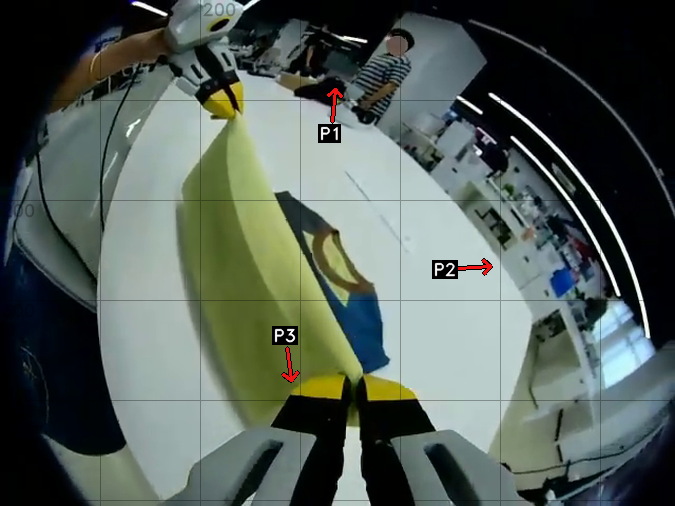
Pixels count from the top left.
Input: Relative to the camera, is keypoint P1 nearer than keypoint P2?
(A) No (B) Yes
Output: A
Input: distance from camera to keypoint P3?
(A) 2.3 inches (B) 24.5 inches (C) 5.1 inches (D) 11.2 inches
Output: C
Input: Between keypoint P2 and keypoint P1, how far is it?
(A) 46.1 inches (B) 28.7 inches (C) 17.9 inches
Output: A
